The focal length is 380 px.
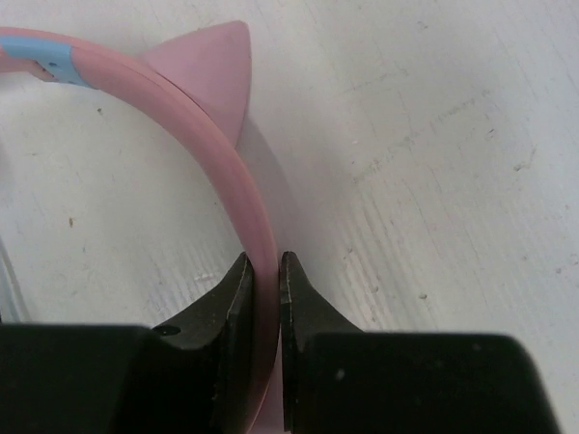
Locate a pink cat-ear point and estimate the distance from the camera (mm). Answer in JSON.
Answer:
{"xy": [212, 64], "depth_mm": 137}

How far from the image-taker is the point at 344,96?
143 mm

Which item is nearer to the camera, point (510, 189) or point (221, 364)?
point (221, 364)

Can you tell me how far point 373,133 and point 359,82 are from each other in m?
0.020

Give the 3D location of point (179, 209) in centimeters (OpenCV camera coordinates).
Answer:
(-4.3, -0.3, 14.6)

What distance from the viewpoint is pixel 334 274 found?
0.472 feet

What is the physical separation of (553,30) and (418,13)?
50mm

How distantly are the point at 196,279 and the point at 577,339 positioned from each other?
5.76 inches

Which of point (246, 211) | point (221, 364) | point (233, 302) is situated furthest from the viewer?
point (246, 211)

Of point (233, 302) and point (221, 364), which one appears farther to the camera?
point (233, 302)

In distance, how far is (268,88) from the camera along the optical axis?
5.67 inches

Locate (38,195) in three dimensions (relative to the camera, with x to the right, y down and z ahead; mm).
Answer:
(-100, -9, 147)

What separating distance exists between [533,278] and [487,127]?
5.9 centimetres

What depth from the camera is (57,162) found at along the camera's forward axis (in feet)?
0.482

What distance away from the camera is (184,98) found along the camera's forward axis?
12.7 centimetres

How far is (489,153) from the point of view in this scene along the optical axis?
0.142 meters

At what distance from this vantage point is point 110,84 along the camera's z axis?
125mm

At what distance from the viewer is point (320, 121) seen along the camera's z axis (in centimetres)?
14.4
